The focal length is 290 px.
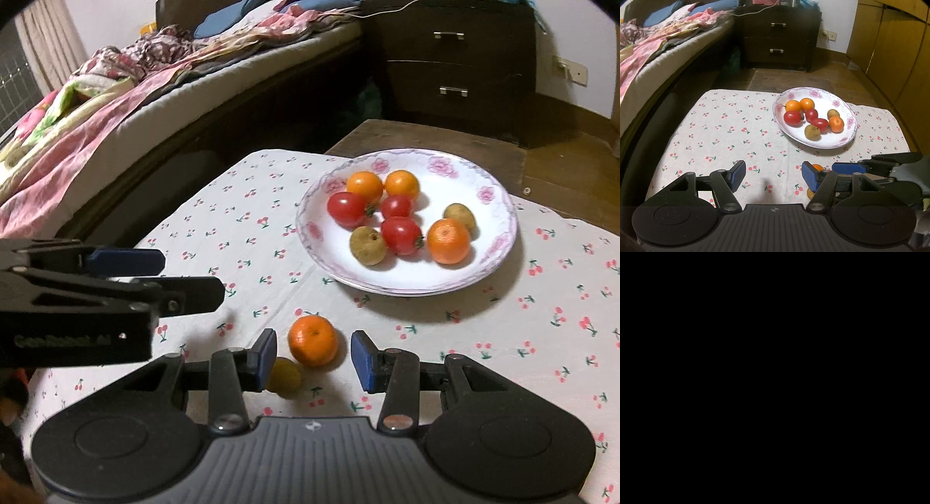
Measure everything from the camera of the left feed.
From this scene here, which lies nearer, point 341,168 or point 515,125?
point 341,168

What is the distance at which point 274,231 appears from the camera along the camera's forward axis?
0.954 ft

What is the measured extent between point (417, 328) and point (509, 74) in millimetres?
901

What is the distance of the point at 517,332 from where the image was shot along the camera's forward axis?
0.529ft

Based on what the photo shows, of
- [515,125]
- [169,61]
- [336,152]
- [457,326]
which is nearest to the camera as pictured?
[457,326]

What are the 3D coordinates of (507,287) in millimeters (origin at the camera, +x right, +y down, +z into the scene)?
(149, 13, 186)

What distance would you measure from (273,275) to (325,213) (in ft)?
0.242

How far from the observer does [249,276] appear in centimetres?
25.7

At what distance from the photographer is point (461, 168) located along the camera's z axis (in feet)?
0.805

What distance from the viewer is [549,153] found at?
26.53 inches

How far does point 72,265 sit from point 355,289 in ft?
0.660

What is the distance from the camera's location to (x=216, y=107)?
1.403 ft

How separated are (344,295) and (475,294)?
10.1 centimetres

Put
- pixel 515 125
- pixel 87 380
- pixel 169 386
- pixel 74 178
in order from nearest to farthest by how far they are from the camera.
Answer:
pixel 169 386 < pixel 87 380 < pixel 74 178 < pixel 515 125

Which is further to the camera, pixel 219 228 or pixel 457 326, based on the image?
pixel 219 228

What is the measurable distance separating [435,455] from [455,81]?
1.009 meters

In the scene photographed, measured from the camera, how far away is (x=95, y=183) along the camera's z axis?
0.296 meters

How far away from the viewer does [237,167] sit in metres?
0.411

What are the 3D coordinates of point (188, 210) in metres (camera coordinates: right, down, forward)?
(-0.169, -0.080, 0.361)

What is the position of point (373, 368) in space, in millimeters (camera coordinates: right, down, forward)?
(22, 36, 99)

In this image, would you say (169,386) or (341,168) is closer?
(169,386)

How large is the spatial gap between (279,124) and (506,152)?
1.477ft

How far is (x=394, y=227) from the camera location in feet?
0.698
